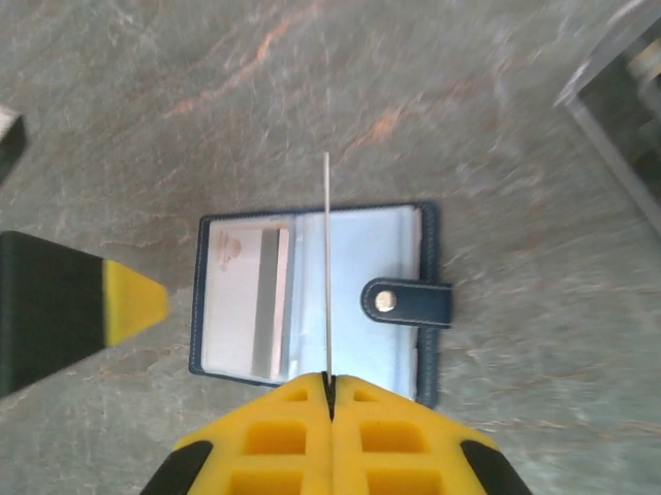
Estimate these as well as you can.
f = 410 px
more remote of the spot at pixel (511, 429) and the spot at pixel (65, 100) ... spot at pixel (65, 100)
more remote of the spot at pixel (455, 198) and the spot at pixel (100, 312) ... spot at pixel (455, 198)
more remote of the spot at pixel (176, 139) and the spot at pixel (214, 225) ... spot at pixel (176, 139)
